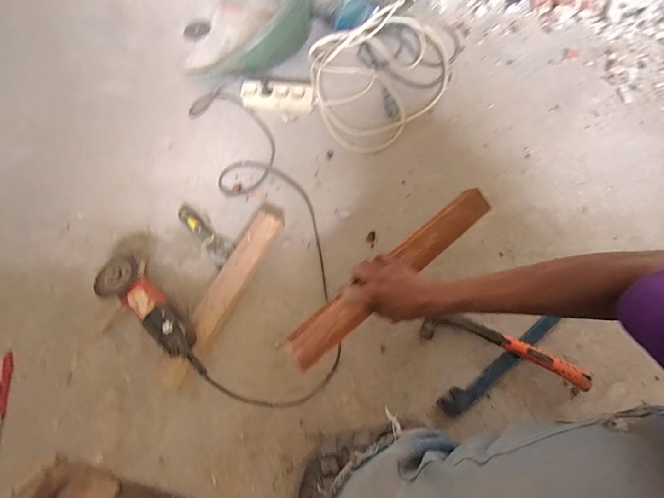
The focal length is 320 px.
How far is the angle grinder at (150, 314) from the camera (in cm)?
66.6
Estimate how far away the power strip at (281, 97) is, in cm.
89.5
